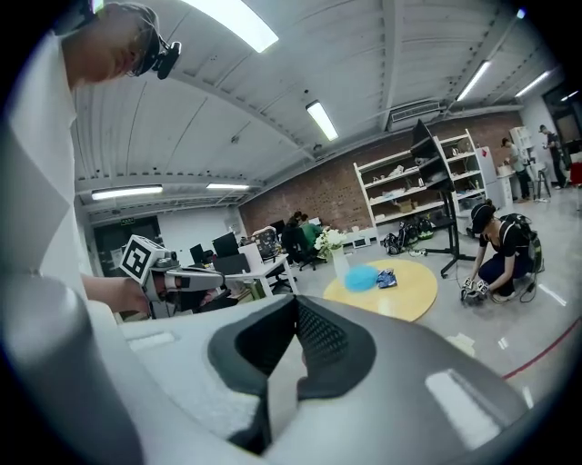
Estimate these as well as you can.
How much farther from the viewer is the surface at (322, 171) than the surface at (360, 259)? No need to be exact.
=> 1.1 m
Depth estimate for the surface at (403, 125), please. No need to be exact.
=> 2.4 m
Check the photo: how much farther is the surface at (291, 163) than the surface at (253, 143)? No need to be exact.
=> 1.6 m
